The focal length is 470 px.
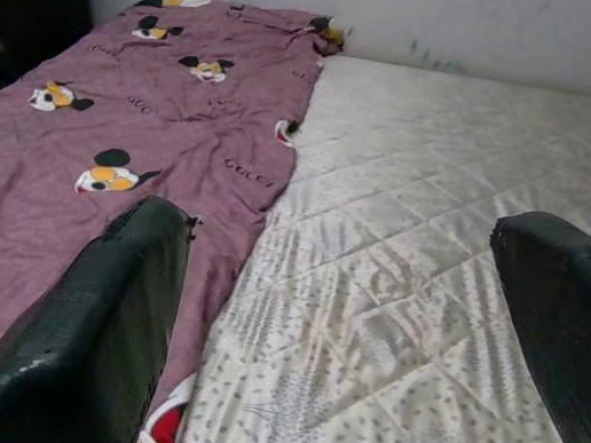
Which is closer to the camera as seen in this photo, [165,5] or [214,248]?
[214,248]

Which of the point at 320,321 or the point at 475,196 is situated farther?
the point at 475,196

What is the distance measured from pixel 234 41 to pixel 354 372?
3.046 ft

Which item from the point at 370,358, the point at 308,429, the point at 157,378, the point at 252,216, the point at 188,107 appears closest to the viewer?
the point at 157,378

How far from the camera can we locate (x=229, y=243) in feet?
2.08

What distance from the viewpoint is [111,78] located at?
98.5cm

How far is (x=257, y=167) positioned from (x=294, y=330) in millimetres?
327

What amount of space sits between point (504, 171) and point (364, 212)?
331 millimetres

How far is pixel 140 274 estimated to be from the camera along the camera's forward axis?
2.76 inches

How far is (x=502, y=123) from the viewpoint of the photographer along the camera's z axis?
1038 millimetres

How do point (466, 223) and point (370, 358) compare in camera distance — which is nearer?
point (370, 358)

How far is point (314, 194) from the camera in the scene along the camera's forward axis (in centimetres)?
76.7

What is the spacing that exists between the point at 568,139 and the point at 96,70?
1047 mm

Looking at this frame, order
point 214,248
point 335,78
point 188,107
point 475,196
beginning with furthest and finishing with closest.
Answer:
point 335,78, point 188,107, point 475,196, point 214,248

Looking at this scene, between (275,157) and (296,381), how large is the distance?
0.43 metres

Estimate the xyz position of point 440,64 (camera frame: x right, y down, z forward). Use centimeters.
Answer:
(40.4, -43.8, 127.0)

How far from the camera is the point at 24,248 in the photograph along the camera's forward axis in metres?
0.60

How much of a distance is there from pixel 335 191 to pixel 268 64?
49.1cm

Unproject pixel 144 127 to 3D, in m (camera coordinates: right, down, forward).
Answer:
(-0.276, -0.173, 0.855)

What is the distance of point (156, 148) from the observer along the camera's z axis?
80.6 centimetres

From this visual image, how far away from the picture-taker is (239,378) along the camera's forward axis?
1.647 ft

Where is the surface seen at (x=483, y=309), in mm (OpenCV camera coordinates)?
(244, 114, 601)

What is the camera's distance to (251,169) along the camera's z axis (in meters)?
0.78
